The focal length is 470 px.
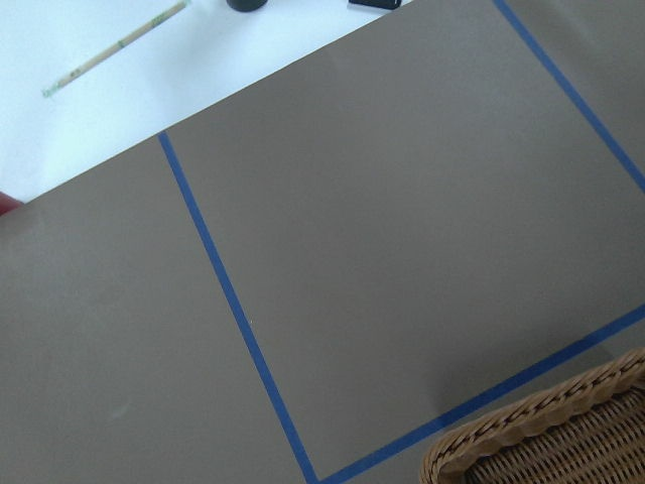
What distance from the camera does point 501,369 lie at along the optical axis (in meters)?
0.42

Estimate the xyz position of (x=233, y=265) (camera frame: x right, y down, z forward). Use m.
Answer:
(-0.092, 0.022, 0.484)

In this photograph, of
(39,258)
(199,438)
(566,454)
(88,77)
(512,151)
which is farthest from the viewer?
(88,77)

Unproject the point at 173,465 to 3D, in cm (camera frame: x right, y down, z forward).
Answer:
(-13.9, 20.7, 43.7)

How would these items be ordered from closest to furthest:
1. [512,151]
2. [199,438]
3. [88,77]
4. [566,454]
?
[566,454], [199,438], [512,151], [88,77]

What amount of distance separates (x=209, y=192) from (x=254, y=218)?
0.201 feet

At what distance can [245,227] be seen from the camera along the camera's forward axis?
0.49 metres

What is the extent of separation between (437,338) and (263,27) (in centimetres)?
46.7

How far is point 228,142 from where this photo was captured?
523 millimetres

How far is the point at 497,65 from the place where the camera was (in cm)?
50.5

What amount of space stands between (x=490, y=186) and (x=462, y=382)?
0.19 meters

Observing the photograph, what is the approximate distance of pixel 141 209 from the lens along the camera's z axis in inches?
20.29

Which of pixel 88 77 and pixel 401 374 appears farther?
pixel 88 77

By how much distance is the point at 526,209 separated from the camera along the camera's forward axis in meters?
0.46

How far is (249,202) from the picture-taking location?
50.1 centimetres

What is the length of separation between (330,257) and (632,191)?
0.30m

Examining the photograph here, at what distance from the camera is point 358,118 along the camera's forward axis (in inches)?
20.08

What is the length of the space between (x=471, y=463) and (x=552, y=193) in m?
0.26

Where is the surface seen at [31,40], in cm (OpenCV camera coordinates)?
(-42.8, -29.9, 68.4)

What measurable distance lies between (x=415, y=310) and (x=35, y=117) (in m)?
0.58

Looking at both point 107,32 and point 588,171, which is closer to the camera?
point 588,171

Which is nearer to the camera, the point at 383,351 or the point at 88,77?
the point at 383,351

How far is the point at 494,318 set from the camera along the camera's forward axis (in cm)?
43.4
